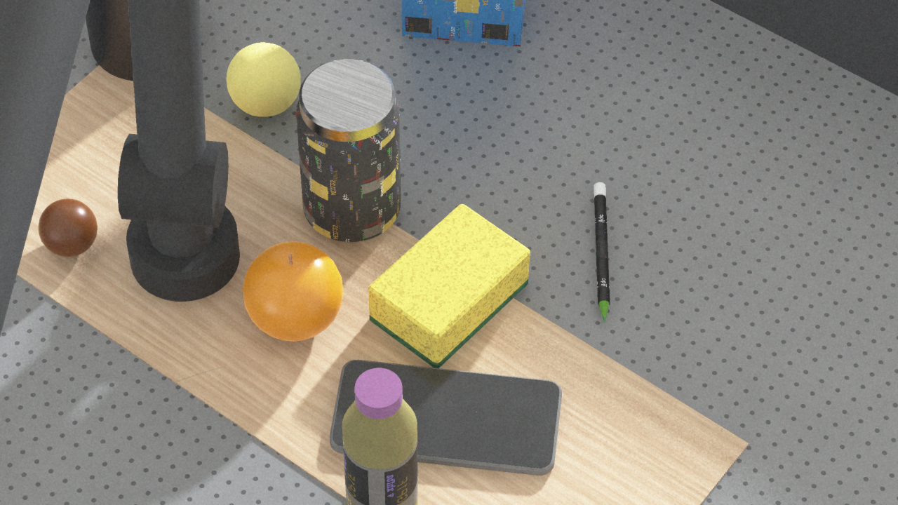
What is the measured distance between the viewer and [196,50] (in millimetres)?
1451

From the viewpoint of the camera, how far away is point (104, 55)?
5.584ft

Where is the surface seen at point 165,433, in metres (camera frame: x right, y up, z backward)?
(-0.198, -0.126, -1.520)

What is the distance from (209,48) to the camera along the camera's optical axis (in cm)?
173.5

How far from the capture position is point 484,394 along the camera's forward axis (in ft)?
5.019

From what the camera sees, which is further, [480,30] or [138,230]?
[480,30]

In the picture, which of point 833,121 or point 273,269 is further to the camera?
point 833,121

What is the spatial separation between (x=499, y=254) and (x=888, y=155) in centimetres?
33.1

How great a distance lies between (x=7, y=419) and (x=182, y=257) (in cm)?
16.8

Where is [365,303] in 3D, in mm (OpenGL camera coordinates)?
(-60, -37, -1586)

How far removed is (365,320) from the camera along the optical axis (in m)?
1.577

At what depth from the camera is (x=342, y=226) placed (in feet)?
5.241

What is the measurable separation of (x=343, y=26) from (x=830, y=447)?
52.6 cm

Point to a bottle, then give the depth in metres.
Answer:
(380, 442), 1.385 metres

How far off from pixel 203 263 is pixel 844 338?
18.26 inches

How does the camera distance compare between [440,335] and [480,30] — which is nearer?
[440,335]

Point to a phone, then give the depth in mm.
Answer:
(469,416), 1519 mm

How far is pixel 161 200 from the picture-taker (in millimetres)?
1506

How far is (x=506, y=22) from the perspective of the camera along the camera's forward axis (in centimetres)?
171.8
